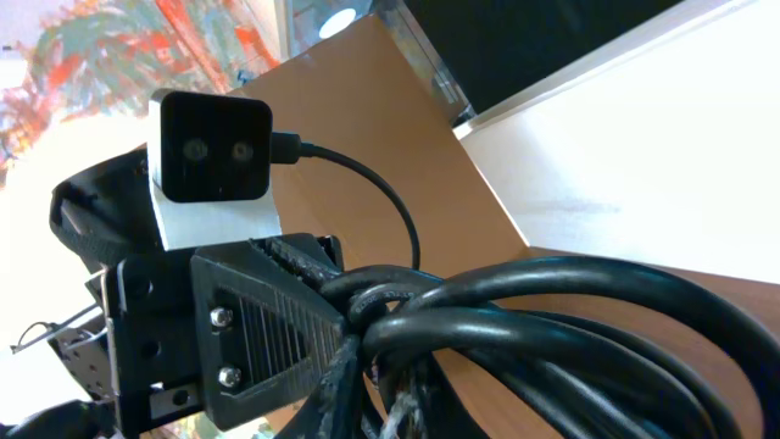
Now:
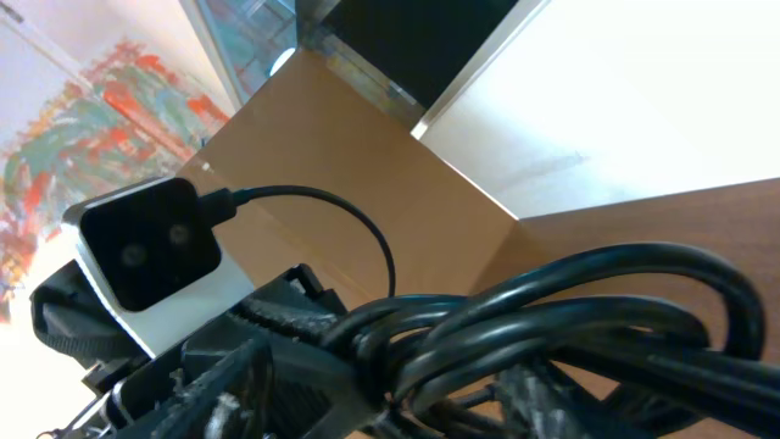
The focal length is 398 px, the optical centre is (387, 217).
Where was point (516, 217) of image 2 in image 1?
[527, 243]
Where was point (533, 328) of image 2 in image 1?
moved
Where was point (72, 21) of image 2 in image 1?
out of view
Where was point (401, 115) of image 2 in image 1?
[448, 110]
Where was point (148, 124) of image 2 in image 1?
[191, 40]
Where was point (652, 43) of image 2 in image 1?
[736, 123]
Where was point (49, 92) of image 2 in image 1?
out of view
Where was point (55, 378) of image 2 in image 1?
[33, 256]
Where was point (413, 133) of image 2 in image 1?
[455, 131]
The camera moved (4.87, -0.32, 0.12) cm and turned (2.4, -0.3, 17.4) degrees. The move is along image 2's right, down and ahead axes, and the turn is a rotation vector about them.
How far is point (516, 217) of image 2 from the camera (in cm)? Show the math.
In image 1: (527, 243)
Lens distortion: small
Corrected for the turn = (527, 243) rotated by (-2.4, 0.3, -17.4) degrees = (533, 216)
Disparity in x = 533 - 516 = 17 px
Pixels from centre = 533 - 387 = 146 px
Depth = (focal length * move right - pixels from centre * move ahead) / disparity = (398 * 4.87 - 146 * 0.12) / 17 = (1938.26 - 17.52) / 17 = 1920.74 / 17 = 113.0 cm
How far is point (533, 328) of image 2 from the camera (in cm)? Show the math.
In image 1: it moved, so can't triangulate
Depth by eye ~ 8.1 cm
